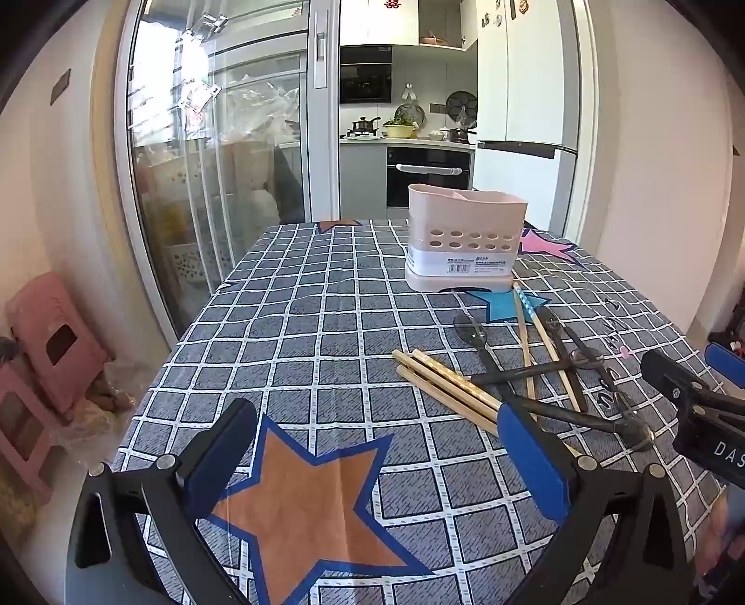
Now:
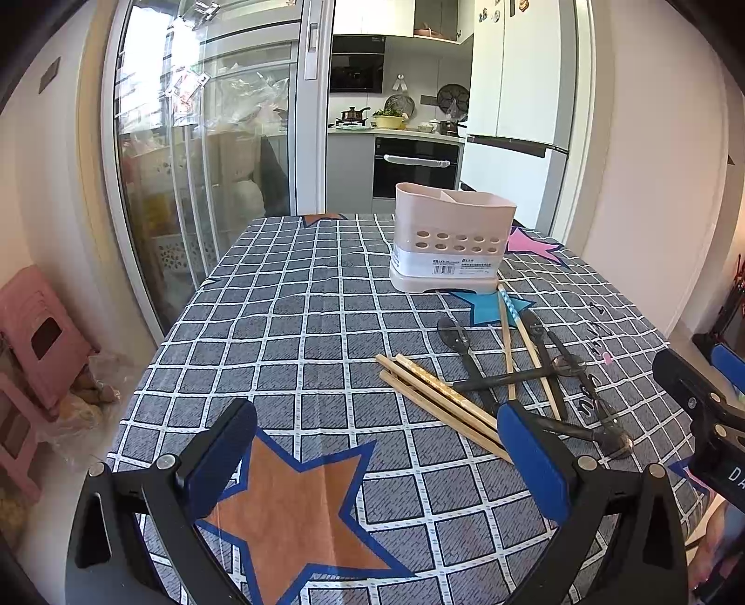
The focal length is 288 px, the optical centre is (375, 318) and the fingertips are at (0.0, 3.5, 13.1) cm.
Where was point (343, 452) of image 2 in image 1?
[359, 446]
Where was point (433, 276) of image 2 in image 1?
[448, 274]
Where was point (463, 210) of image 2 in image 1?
[476, 208]
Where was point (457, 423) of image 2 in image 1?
[475, 416]
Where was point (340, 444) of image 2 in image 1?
[356, 437]
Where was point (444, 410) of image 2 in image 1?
[462, 403]
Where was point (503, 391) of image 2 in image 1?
[521, 384]
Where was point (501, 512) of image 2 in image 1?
[523, 506]
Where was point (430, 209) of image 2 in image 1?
[443, 207]
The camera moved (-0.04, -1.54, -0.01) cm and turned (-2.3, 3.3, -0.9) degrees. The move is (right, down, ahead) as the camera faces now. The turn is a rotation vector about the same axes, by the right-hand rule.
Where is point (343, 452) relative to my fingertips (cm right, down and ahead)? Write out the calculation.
Match in image 1: (359, 446)
Lens distortion: too large to triangulate
Depth ≈ 19.6 cm
Right of the camera ≈ -2.4 cm
Down from the camera ≈ 9.9 cm
Offset = (right, down, depth) - fingertips = (-2.4, 9.9, 19.6) - (0.0, 3.5, 13.1) = (-2.4, 6.4, 6.5) cm
Between the fingers? no
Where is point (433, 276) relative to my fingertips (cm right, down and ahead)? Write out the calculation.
Match in image 1: (448, 274)
Lens distortion: too large to triangulate
Depth ≈ 37.1 cm
Right of the camera ≈ 7.6 cm
Down from the camera ≈ -5.6 cm
Offset = (right, down, depth) - fingertips = (7.6, -5.6, 37.1) - (0.0, 3.5, 13.1) = (7.6, -9.1, 24.0) cm
Between the fingers? no
